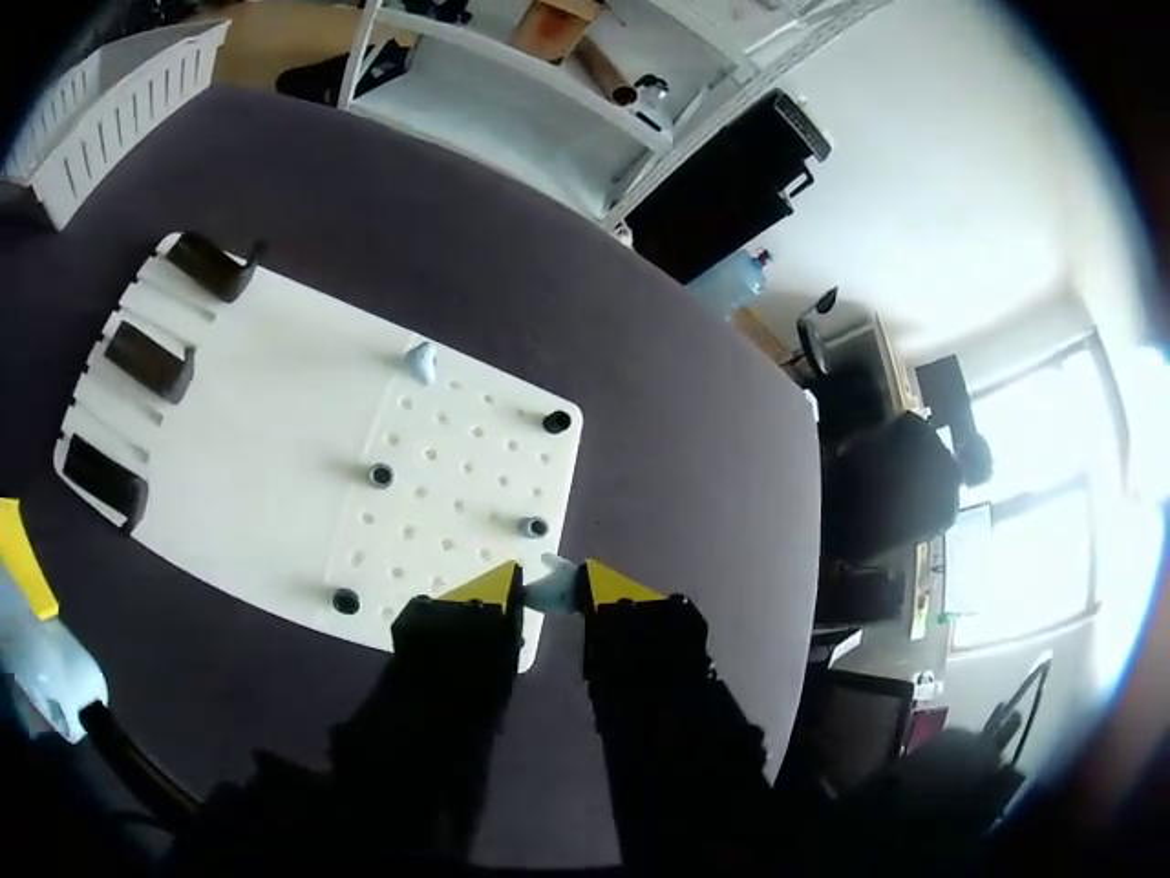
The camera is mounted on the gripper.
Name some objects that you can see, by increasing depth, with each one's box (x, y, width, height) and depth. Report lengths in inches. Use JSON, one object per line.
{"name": "white pegboard", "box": [55, 258, 526, 391], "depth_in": 5.7}
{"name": "clear plastic bottle", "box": [687, 249, 84, 71], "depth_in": 55.7}
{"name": "cardboard box", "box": [731, 307, 62, 59], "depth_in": 75.4}

